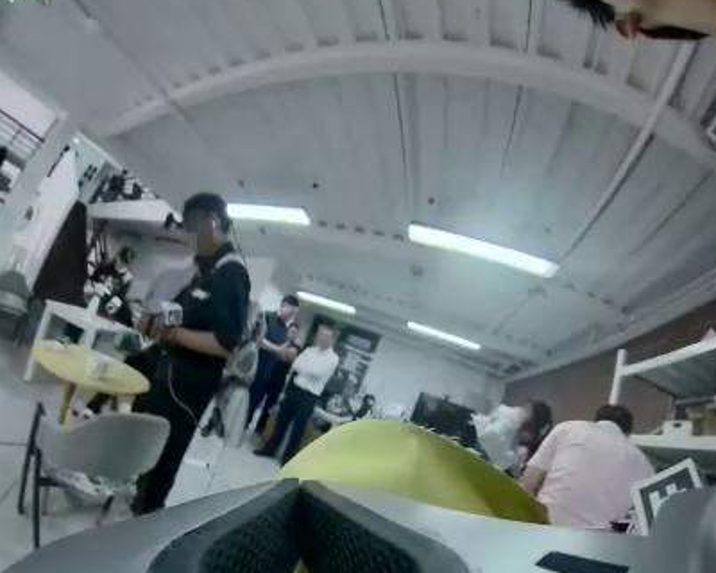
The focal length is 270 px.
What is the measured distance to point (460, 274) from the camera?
11.171 feet

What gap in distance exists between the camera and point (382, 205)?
110.26 inches

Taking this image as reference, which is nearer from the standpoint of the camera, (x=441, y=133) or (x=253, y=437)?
(x=441, y=133)

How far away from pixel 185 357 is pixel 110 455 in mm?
473

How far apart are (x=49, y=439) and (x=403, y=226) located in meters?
3.133

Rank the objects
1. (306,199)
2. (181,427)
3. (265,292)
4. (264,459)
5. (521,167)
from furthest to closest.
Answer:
1. (265,292)
2. (306,199)
3. (264,459)
4. (521,167)
5. (181,427)

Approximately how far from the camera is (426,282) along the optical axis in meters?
3.892

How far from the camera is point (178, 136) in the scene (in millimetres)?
2517

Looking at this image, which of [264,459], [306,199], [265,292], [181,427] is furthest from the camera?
[265,292]

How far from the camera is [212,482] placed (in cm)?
145.0

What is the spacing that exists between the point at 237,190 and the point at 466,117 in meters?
2.748

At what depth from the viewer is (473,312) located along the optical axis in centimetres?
412.0

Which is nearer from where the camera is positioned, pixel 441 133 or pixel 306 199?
pixel 441 133

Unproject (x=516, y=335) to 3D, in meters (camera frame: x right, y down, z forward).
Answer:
(2.555, 0.688, 4.165)

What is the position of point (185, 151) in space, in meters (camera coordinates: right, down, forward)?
(-1.932, -1.721, 2.733)

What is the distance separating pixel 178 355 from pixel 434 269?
3.160 metres

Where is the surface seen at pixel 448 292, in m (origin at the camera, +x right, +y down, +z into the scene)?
(1.285, 0.067, 3.921)

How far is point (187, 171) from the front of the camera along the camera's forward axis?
3.101m

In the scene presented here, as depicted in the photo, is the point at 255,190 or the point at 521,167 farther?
the point at 255,190

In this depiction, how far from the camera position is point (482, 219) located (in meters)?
2.457

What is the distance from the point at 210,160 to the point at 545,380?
5.404 metres

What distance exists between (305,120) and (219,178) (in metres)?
1.665

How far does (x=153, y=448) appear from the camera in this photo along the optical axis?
0.605 m
